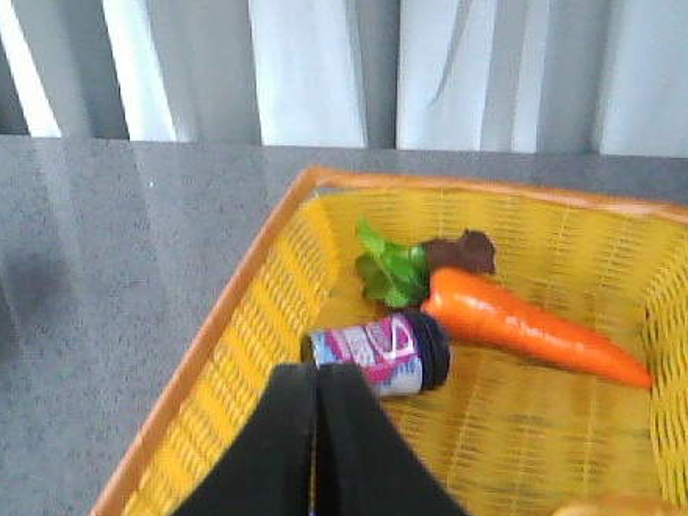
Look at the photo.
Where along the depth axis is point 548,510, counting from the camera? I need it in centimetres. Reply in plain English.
Looking through the camera, point 548,510 is about 41.2 centimetres away.
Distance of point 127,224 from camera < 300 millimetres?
nope
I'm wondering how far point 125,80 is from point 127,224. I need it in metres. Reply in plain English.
Point 127,224 and point 125,80 sit about 0.171 metres from each other.
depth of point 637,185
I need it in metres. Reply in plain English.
From the viewpoint of this photo, point 637,185 is 0.663 metres away.
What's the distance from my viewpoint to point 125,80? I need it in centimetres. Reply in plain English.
Measured from the camera, point 125,80 is 73.1 centimetres away.
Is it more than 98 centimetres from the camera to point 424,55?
nope
